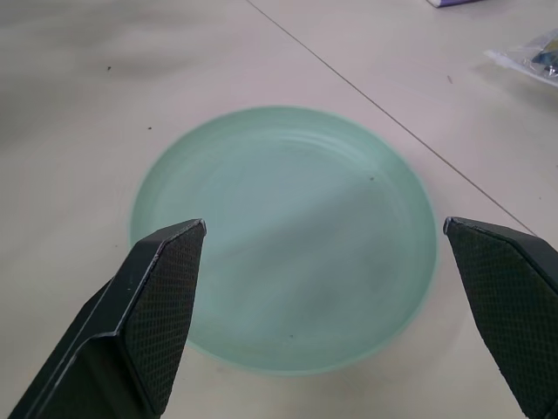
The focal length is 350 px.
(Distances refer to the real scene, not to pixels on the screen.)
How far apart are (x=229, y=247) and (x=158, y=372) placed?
0.159 meters

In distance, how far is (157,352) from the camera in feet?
0.223

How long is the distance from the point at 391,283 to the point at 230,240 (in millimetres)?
108

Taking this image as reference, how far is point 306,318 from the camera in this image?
203 millimetres

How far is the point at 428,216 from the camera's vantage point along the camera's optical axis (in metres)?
0.239

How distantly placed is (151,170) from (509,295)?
223mm

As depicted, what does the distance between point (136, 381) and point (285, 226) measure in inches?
7.25

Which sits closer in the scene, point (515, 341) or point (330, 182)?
point (515, 341)

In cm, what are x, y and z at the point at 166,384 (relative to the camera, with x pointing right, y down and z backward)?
(-2.3, 3.7, -7.2)

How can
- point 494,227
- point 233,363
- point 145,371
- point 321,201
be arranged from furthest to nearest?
point 321,201 → point 233,363 → point 494,227 → point 145,371

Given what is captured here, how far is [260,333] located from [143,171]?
153 mm

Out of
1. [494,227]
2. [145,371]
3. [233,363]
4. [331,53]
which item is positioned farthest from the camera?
[331,53]

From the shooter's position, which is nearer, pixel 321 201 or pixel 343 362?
pixel 343 362

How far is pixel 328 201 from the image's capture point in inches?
10.10

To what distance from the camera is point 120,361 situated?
0.058 m

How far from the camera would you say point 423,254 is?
0.743 ft

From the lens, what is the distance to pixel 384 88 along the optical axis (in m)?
0.350

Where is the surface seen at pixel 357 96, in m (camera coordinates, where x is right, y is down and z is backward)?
(0.083, -0.112, -0.339)

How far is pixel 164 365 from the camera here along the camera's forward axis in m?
0.071

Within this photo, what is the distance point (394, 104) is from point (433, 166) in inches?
3.21

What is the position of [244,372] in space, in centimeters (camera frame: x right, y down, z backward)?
(-1.6, 8.7, -18.3)

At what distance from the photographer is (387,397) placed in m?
0.181

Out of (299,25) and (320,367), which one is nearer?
(320,367)
